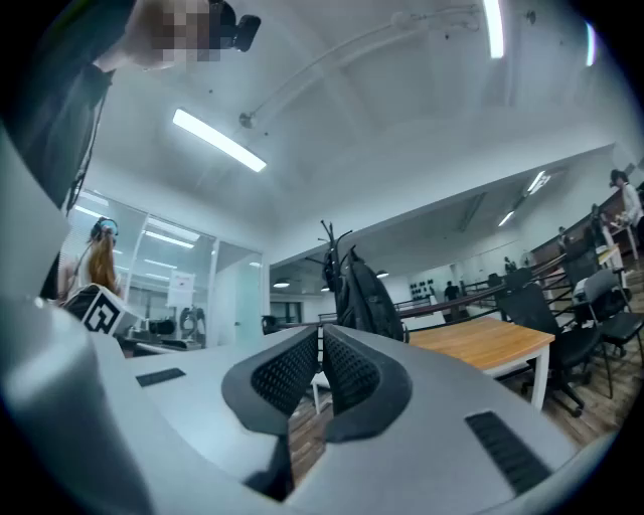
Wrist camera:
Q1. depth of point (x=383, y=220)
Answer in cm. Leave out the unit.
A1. 186.4

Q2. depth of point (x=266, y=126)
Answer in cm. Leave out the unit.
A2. 179.7

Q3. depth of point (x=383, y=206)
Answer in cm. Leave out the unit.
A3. 191.8

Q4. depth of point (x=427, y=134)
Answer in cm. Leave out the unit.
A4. 175.2

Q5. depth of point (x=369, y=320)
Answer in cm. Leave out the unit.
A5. 61.9

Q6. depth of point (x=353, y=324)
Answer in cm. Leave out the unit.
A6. 62.4

